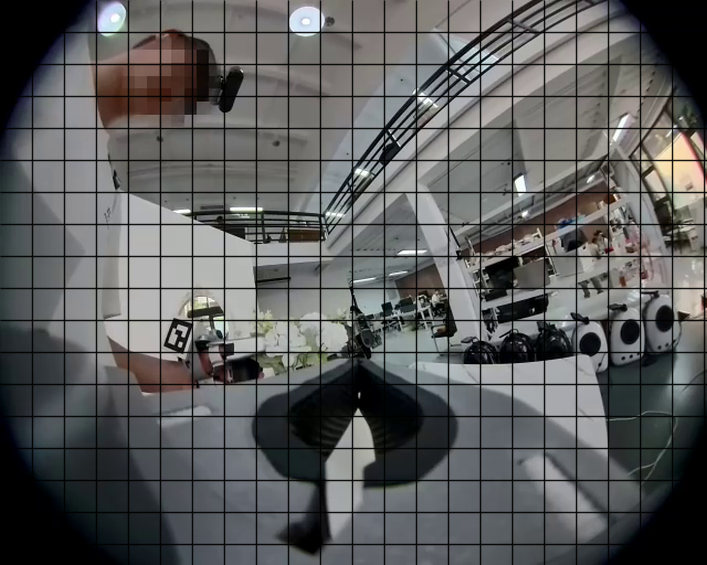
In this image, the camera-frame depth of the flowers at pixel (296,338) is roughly 0.2 metres.
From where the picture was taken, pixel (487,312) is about 2.3 metres away.
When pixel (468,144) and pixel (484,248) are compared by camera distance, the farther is pixel (484,248).
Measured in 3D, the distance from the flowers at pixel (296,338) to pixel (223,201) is 7.6 metres.
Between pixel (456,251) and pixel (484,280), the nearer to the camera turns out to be pixel (456,251).
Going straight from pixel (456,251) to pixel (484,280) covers 0.8 metres.
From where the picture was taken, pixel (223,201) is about 5.1 metres away.
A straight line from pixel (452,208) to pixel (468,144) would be 2.1 metres long.
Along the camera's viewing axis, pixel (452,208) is 3.2 metres out.
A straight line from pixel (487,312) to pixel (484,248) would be 4.1 metres long.
